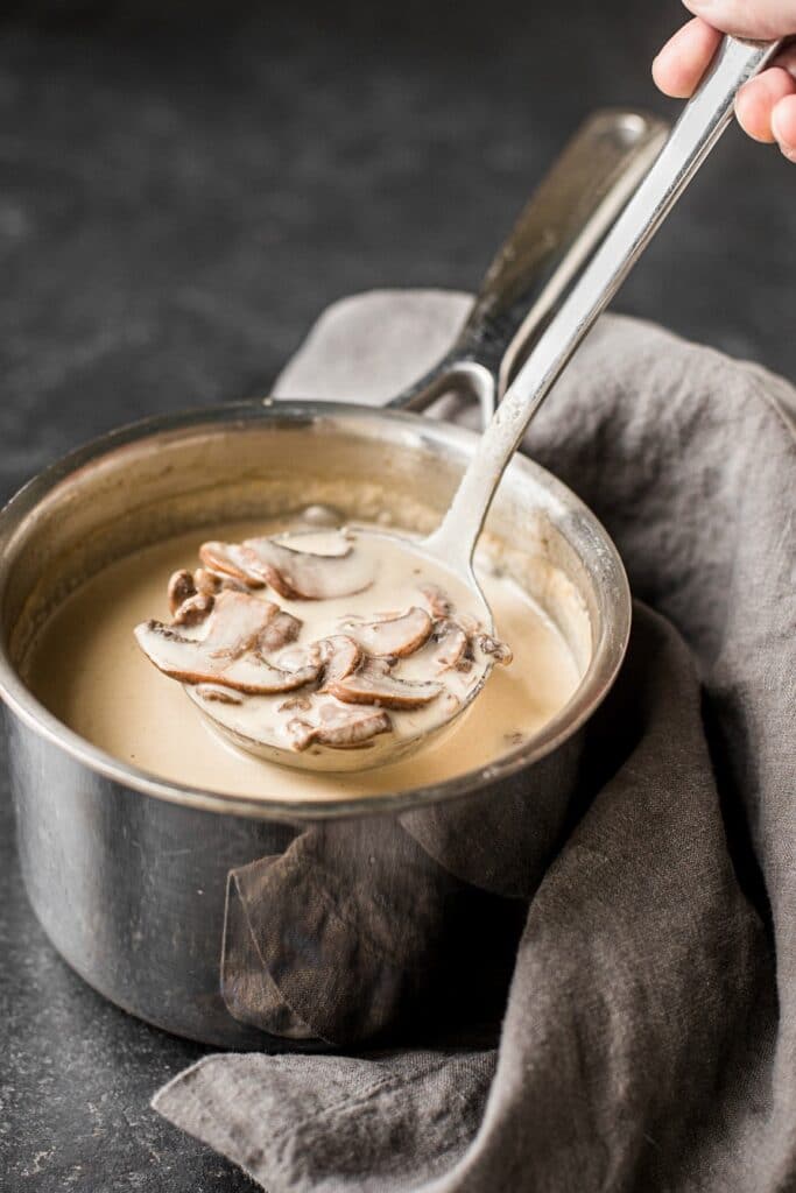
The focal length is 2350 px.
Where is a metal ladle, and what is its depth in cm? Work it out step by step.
Location: (555, 359)
Opposite edges: (329, 764), (740, 43)
Size in pixels = √((740 − 329)² + (764 − 43)²) = 830 px
True size ≈ 22.3 cm
Depth = focal length × true size ÷ size in pixels = 2350 × 22.3 ÷ 830 = 63.1 cm
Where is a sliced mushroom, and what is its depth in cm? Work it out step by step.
Location: (223, 649)
Opposite edges: (138, 637), (318, 661)
Size in pixels = √((318 − 138)² + (661 − 637)²) = 182 px
True size ≈ 4.7 cm
Depth = focal length × true size ÷ size in pixels = 2350 × 4.7 ÷ 182 = 60.7 cm
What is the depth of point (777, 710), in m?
0.610
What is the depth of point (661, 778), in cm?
59.9
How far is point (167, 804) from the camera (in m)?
0.538
